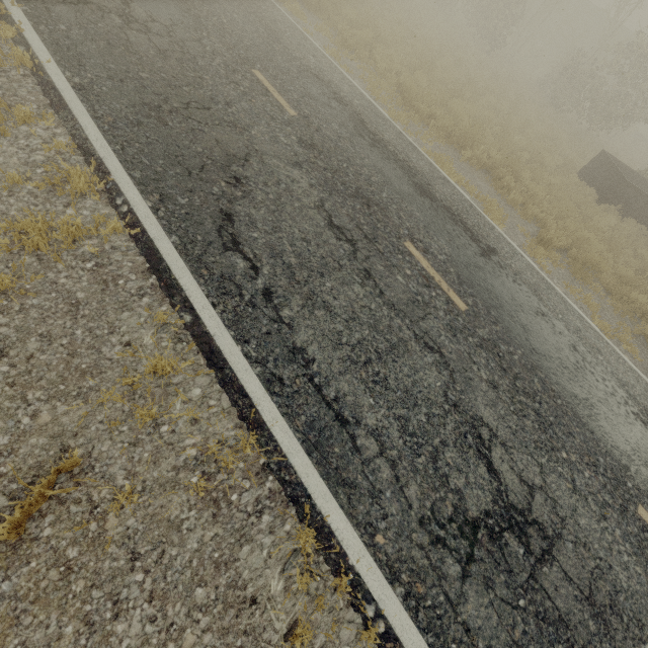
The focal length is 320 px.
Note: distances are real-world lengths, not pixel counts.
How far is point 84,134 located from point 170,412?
12.7 feet

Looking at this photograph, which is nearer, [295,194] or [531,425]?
[531,425]

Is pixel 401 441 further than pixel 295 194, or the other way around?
pixel 295 194

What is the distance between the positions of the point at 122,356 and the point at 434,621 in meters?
3.69

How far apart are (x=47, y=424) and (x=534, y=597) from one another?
4762 mm

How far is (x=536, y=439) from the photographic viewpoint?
170 inches

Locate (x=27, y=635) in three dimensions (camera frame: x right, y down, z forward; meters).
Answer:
(-1.86, 1.95, 2.03)

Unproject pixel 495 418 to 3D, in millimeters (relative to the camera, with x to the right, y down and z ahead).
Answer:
(2249, 1241, 4246)

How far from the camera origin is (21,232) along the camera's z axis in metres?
3.35

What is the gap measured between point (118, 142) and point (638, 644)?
8.37 meters

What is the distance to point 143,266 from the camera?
363cm

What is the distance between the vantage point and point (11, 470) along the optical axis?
7.86ft

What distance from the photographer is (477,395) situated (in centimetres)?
434

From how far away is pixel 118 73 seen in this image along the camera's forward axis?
5.04 m

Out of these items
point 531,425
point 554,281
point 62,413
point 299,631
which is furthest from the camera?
point 554,281

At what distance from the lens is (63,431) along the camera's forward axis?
263 cm

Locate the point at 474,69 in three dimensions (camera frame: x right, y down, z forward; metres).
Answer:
(7.80, -13.21, 16.81)

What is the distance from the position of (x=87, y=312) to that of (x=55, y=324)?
274 mm

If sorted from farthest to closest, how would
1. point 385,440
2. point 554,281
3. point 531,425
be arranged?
1. point 554,281
2. point 531,425
3. point 385,440

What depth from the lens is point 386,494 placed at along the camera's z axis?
3215 mm

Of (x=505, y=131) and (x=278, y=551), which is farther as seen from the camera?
(x=505, y=131)

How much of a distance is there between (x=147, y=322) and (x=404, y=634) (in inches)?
144

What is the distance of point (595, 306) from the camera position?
25.5 ft
